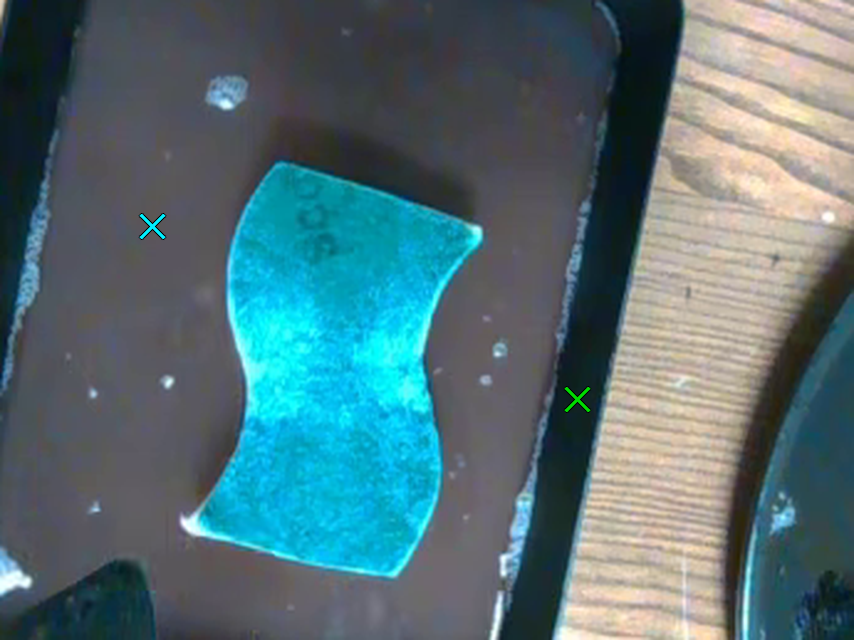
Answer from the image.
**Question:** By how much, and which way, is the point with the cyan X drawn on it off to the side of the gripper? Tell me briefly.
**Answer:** Probably 10 cm left.

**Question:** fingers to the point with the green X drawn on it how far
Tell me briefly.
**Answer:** Roughly 18 cm.

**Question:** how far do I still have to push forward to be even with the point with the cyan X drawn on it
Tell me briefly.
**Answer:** The point with the cyan X drawn on it is 17 cm ahead.

